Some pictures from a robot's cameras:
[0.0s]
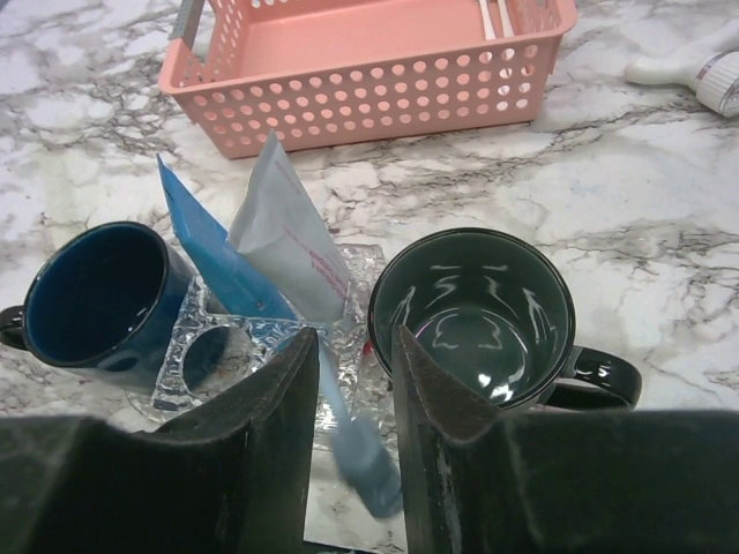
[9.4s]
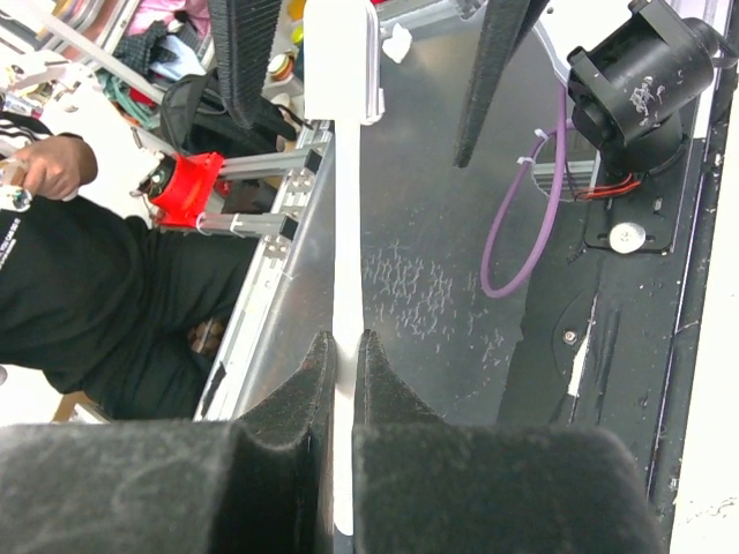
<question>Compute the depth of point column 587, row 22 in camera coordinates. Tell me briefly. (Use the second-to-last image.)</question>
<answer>It's 15.9 inches away.</answer>
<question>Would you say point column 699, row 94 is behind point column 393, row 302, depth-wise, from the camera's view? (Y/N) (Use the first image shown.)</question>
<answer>Y</answer>
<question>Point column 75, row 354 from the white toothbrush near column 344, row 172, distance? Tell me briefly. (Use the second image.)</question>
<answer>41.4 inches</answer>
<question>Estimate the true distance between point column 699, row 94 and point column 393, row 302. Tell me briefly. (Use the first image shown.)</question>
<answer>11.6 inches</answer>
